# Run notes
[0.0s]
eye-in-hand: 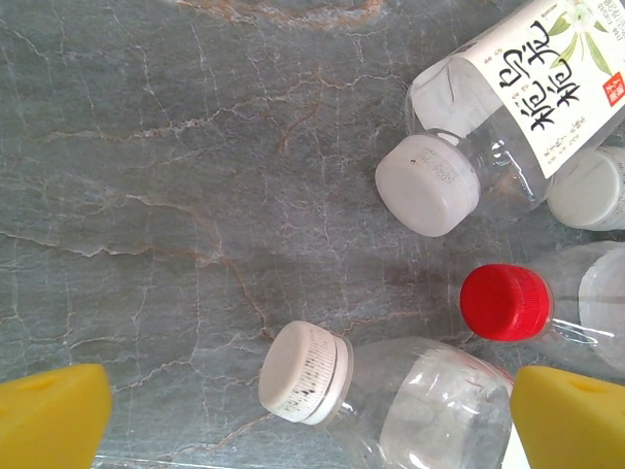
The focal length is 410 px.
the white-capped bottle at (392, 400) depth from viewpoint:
13 cm
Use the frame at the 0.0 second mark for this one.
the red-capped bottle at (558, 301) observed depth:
17 cm
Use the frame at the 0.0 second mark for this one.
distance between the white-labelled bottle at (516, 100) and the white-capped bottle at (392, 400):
12 cm
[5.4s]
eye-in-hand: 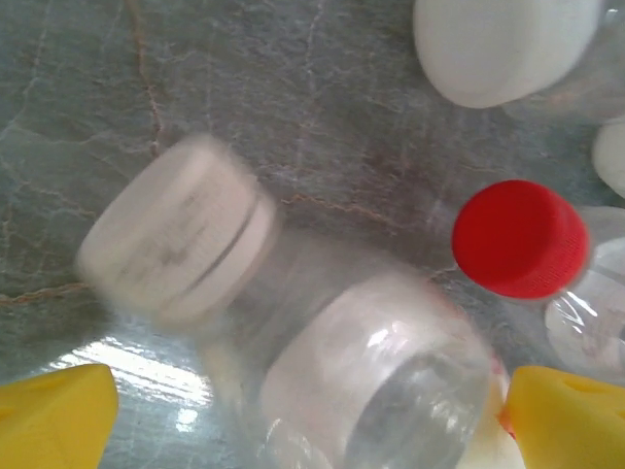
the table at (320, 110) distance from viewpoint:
11 cm
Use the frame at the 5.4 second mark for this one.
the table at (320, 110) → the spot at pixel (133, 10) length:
5 cm
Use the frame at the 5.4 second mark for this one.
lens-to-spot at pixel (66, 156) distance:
9 cm
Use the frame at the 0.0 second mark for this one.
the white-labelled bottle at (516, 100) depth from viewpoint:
15 cm
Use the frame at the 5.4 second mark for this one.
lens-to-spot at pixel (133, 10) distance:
9 cm
